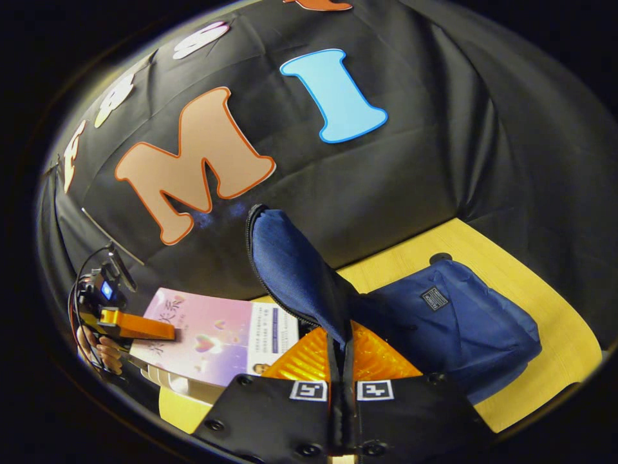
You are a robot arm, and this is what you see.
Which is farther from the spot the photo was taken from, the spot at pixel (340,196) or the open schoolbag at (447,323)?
The spot at pixel (340,196)
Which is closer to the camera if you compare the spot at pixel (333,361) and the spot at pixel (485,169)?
The spot at pixel (333,361)
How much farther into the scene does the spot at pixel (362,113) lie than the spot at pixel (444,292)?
Approx. 93 mm
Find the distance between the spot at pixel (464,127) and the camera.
Approx. 358 mm
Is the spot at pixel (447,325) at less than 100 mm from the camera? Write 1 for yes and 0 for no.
0
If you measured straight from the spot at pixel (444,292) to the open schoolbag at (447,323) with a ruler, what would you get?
Approx. 65 mm
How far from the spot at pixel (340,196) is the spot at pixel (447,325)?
Approx. 367 mm
